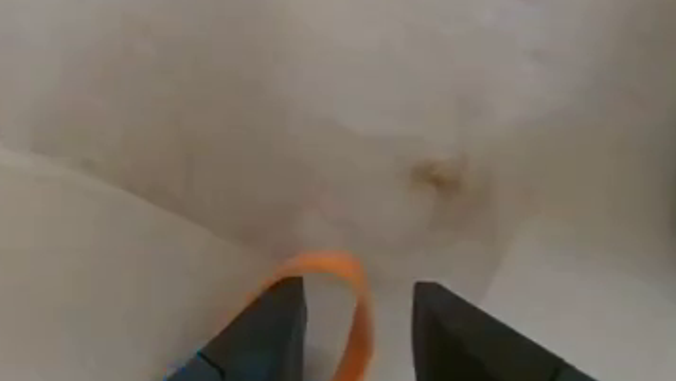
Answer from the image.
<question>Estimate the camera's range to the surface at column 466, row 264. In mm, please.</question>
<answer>122 mm</answer>
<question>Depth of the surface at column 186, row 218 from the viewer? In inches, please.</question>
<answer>4.2 in</answer>
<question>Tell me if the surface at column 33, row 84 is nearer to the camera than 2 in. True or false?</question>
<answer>False</answer>
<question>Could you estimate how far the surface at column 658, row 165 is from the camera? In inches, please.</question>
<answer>5.0 in</answer>
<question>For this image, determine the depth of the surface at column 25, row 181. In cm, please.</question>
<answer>9.8 cm</answer>
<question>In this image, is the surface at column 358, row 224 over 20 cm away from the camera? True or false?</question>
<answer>False</answer>
